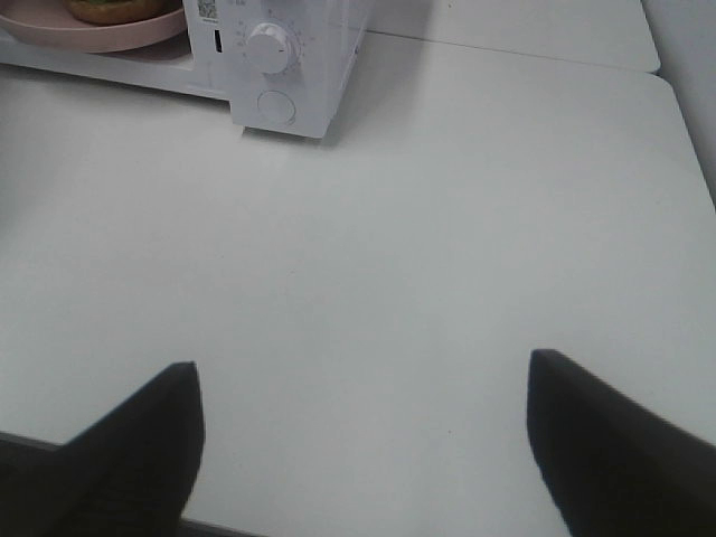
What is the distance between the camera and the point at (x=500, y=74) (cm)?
65.5 centimetres
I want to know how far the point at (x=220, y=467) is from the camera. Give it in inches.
13.6 inches
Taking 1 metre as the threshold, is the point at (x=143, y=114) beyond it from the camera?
no
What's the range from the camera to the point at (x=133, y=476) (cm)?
8.5 centimetres
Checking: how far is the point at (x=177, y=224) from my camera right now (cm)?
47.2 centimetres
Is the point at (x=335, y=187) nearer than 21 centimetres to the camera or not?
no
